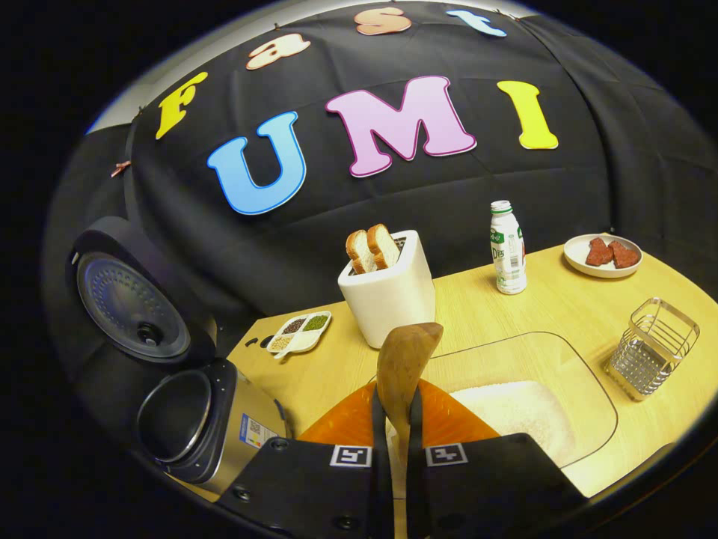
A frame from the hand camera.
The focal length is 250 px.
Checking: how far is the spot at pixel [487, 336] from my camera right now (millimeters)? 337 mm
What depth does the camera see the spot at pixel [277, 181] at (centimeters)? 62.8 cm
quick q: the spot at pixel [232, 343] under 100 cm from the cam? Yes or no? Yes
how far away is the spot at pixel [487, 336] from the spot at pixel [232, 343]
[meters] 0.744 m
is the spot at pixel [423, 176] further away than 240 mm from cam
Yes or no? Yes
